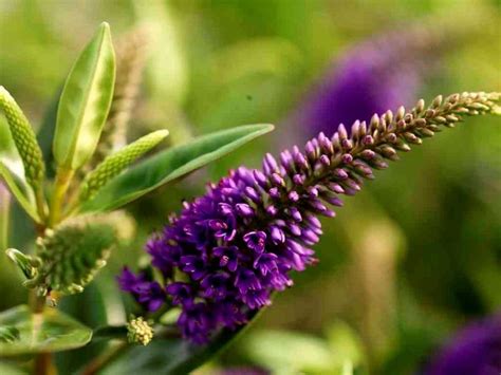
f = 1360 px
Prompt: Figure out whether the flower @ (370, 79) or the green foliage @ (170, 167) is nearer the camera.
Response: green foliage

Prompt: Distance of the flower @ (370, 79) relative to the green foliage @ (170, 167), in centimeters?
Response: 15.5

